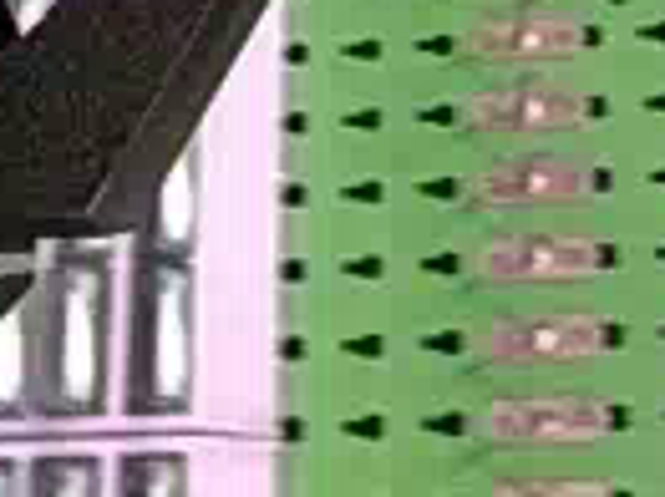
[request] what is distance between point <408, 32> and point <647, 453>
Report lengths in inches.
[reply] It's about 12.3 inches.
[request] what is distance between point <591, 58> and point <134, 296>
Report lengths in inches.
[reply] It's about 13.1 inches.
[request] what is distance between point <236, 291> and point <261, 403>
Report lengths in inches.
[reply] It's about 2.9 inches.
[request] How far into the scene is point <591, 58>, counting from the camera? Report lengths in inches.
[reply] It's about 27.8 inches away.
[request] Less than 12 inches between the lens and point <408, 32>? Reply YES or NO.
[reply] NO
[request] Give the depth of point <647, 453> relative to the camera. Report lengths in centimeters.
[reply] Its depth is about 65.1 centimeters.
